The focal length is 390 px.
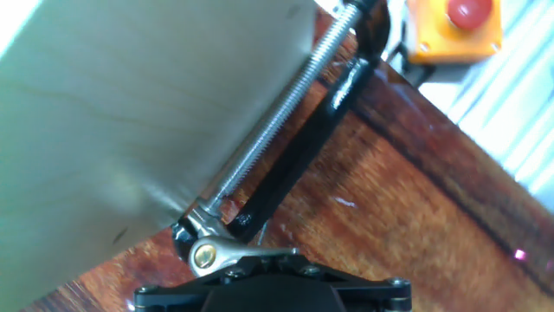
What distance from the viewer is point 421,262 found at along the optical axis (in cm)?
41.8

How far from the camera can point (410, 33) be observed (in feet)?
1.241

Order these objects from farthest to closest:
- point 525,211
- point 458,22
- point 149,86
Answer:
point 525,211 → point 458,22 → point 149,86

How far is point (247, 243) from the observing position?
1.330 ft

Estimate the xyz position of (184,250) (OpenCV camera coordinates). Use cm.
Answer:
(-7.3, 7.5, 30.0)

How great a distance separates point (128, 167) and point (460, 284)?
40.0 centimetres

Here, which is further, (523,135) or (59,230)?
(523,135)

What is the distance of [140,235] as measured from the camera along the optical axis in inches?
8.32

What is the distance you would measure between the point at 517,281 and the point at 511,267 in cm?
1.6

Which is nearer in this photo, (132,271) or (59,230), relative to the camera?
(59,230)

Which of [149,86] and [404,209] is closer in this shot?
[149,86]

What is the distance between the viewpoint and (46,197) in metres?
0.091

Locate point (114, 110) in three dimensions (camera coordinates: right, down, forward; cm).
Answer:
(-3.8, -1.0, 9.0)

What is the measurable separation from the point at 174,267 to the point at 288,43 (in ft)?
1.019

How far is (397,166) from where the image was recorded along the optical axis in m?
0.420

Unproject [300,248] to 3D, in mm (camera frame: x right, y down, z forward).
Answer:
(23, 104, 423)

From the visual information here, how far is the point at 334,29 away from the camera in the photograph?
0.994 ft

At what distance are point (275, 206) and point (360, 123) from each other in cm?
12.8

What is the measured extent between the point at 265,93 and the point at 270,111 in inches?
2.12

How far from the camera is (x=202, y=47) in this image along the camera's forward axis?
0.364 ft

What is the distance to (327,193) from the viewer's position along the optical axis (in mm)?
423

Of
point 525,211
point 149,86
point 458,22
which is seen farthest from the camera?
point 525,211

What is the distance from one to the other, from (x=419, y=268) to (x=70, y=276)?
36.1 cm
